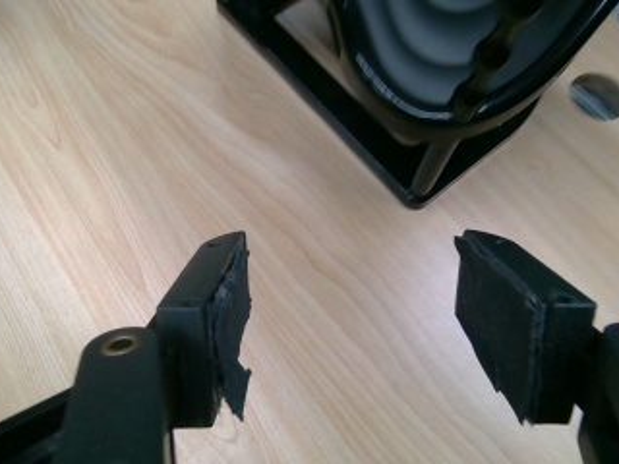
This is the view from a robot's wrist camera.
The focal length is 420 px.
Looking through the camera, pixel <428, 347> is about 284 mm away.
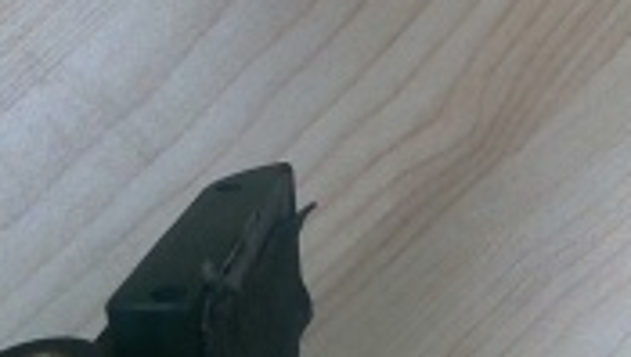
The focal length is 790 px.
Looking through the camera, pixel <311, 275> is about 178 mm away.
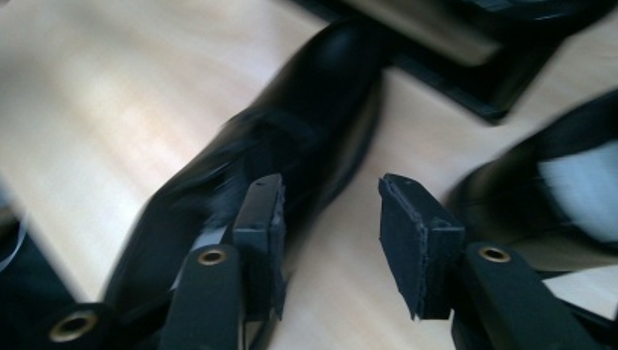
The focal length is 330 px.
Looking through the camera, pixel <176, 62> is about 317 mm away.
